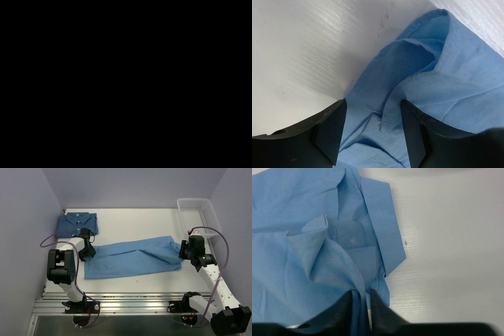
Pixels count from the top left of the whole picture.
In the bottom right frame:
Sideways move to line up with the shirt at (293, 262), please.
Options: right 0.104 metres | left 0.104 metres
left 0.104 metres
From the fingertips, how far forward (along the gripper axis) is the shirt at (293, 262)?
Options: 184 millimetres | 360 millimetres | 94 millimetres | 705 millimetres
94 millimetres
